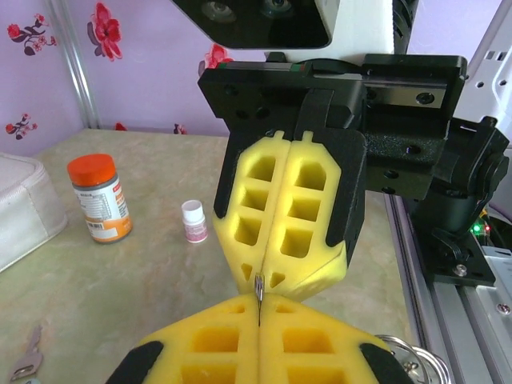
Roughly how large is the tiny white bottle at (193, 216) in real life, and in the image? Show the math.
Actual size ≈ 5.7 cm
Opposite edges: (191, 200), (197, 242)
Apparent size = √((197 - 191)² + (242 - 200)²) = 42 px
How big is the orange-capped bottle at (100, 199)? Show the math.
Actual size ≈ 11.4 cm
Opposite edges: (87, 155), (112, 241)
Apparent size = √((112 - 87)² + (241 - 155)²) = 90 px
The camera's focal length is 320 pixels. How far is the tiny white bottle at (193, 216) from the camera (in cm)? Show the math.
Depth = focal length · actual size / apparent size = 320 · 5.7 / 42 = 43.4 cm
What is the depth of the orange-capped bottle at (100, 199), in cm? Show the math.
Depth = focal length · actual size / apparent size = 320 · 11.4 / 90 = 40.5 cm
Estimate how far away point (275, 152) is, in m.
0.116
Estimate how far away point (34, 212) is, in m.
0.393
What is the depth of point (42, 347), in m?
0.291
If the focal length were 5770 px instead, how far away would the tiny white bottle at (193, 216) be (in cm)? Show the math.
Depth = focal length · actual size / apparent size = 5770 · 5.7 / 42 = 783.1 cm
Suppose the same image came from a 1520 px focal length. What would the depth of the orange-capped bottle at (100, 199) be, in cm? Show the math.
Depth = focal length · actual size / apparent size = 1520 · 11.4 / 90 = 192.5 cm
